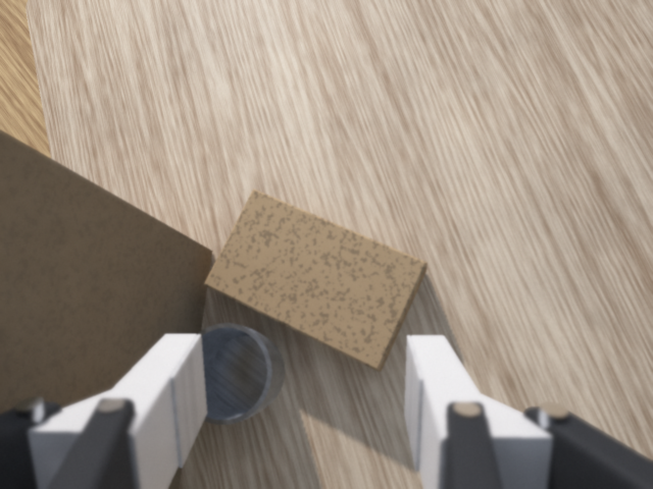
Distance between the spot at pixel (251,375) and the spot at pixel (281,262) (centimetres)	4.6 cm
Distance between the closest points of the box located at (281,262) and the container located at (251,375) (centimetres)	0.7 cm
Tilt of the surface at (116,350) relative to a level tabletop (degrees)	90 deg
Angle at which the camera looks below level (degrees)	73 deg
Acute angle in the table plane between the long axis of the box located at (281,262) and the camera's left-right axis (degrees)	26 deg
